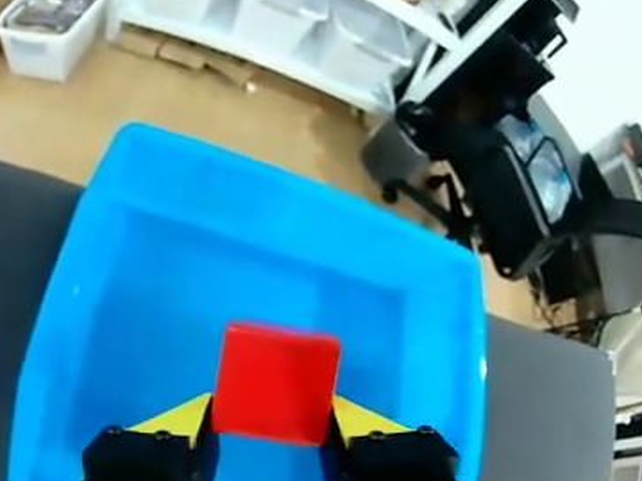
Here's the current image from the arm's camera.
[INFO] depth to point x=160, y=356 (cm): 18.3
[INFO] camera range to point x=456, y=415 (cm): 19.7
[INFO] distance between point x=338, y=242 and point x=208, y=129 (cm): 106.0
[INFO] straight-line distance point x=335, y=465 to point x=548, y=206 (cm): 170.2
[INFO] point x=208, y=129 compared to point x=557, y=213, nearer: point x=208, y=129
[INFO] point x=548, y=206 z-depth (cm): 144.8
